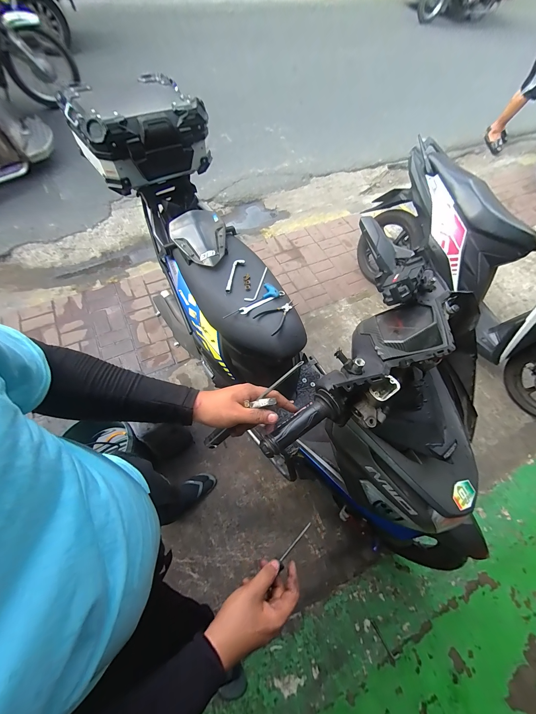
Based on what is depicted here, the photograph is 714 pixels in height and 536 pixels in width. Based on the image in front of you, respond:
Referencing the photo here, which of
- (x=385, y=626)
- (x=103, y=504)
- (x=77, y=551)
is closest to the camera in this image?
(x=77, y=551)

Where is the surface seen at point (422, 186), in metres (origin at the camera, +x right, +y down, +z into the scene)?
(0.924, -1.021, 1.536)

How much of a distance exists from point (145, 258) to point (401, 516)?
2386 millimetres

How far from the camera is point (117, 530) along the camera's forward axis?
29.8 centimetres

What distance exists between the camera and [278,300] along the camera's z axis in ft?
2.875

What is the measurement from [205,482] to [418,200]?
2.065m

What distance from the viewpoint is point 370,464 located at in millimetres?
551

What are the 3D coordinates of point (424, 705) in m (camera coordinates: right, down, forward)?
(0.540, 1.203, 0.886)

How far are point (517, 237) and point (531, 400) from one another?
0.894 meters

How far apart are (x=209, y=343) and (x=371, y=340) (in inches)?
27.24

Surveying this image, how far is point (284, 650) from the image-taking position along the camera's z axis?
0.942m

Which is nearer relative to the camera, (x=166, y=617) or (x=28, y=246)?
(x=166, y=617)

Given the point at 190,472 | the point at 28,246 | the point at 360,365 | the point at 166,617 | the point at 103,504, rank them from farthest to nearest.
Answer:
the point at 28,246
the point at 190,472
the point at 166,617
the point at 360,365
the point at 103,504

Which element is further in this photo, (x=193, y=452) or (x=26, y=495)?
(x=193, y=452)

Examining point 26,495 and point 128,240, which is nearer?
point 26,495

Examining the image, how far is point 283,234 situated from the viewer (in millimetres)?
2251

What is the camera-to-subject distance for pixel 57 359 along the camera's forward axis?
1.176 feet

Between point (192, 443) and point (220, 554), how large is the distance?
505mm

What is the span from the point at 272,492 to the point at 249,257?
41.78 inches

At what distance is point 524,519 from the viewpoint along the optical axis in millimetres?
1171

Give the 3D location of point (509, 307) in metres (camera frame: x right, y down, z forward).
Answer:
(1.891, -0.392, 2.017)

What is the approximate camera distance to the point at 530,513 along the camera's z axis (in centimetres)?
118.7

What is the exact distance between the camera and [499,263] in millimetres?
1354
